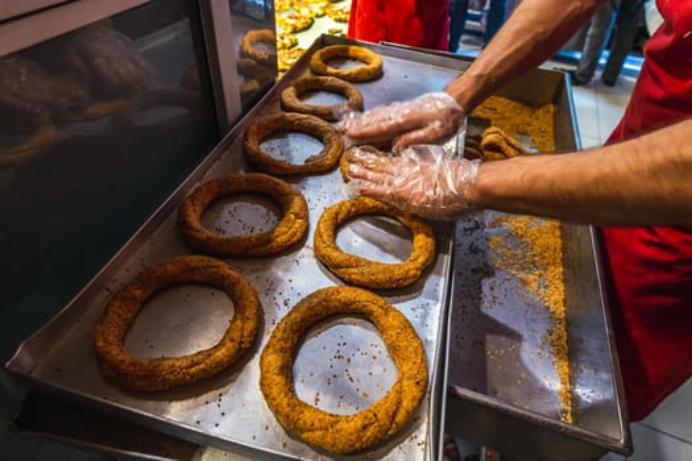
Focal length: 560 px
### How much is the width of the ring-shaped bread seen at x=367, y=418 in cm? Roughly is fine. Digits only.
17

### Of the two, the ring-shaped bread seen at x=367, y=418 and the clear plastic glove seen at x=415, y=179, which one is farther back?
clear plastic glove

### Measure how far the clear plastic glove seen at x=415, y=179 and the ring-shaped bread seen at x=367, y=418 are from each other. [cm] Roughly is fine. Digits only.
32

